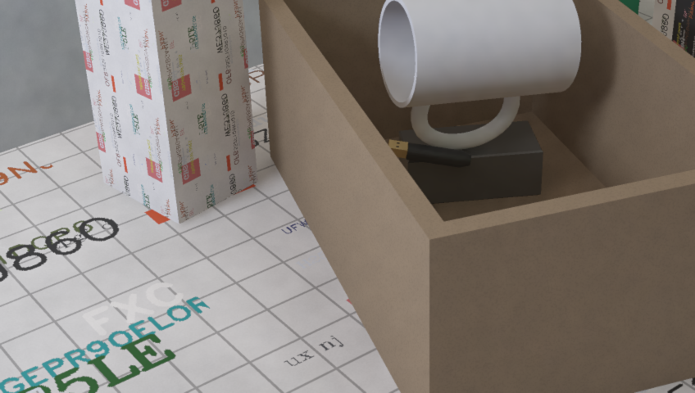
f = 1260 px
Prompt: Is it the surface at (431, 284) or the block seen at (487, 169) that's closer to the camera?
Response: the surface at (431, 284)

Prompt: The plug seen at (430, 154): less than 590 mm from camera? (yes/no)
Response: no

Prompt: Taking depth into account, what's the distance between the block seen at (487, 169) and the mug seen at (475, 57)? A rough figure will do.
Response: around 93 mm

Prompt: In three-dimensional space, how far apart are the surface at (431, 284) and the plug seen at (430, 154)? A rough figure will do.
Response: around 214 mm

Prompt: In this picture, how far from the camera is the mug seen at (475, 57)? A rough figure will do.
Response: around 715 mm

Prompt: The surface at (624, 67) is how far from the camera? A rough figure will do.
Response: around 748 mm

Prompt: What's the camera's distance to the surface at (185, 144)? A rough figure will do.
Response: around 766 mm

